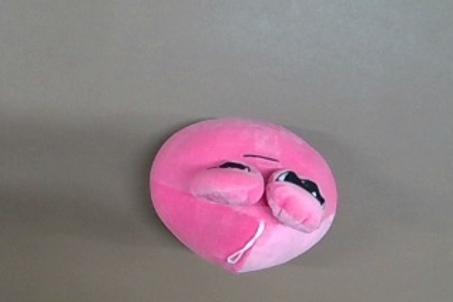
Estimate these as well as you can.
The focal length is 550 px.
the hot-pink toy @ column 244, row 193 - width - 169 mm.
